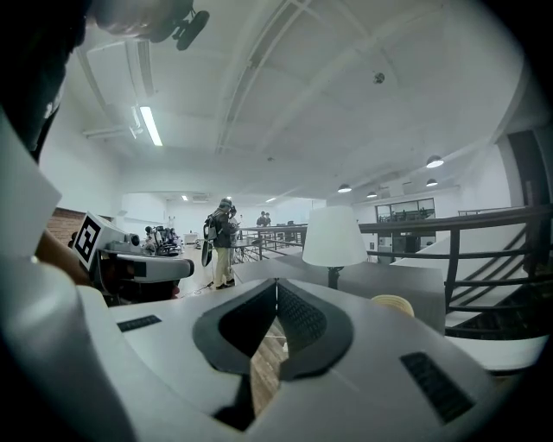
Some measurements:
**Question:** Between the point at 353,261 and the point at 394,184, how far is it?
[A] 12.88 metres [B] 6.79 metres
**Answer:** [B]

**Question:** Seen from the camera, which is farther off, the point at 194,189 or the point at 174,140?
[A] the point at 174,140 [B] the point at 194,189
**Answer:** [B]

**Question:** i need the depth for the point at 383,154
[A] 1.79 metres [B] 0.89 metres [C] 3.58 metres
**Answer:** [C]

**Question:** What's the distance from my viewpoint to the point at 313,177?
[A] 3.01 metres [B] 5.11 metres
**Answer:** [B]

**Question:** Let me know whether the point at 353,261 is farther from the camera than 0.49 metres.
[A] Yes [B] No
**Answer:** [B]

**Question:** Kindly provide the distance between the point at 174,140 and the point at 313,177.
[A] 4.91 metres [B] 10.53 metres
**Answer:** [A]

